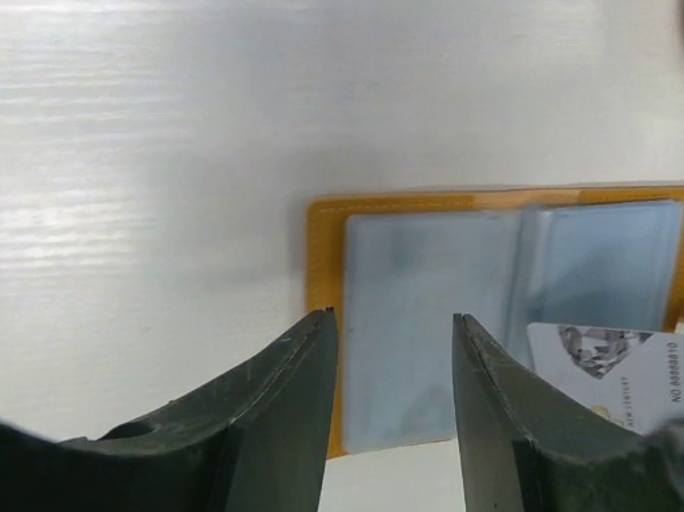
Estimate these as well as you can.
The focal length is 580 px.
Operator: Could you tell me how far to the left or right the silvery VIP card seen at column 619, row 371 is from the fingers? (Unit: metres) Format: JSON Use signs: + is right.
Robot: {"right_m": 0.076}
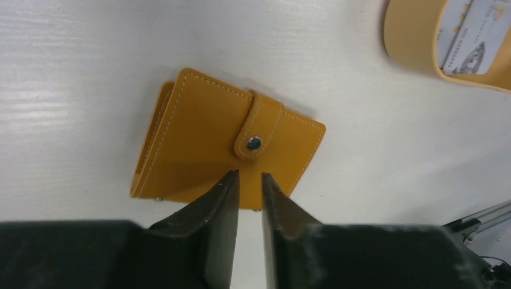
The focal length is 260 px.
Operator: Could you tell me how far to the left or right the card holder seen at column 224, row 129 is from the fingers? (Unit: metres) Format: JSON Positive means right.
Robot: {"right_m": -0.015}
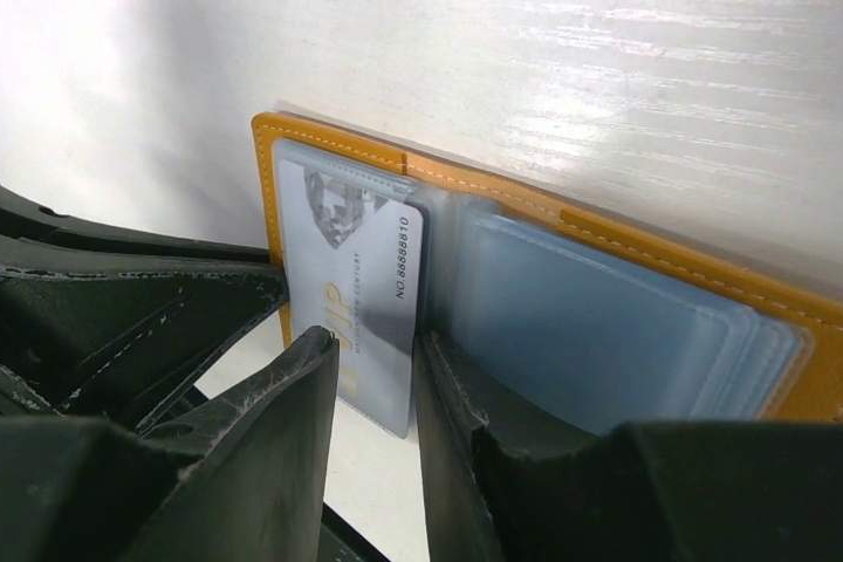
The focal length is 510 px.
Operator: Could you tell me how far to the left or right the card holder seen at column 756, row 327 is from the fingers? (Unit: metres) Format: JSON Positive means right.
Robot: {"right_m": 0.067}
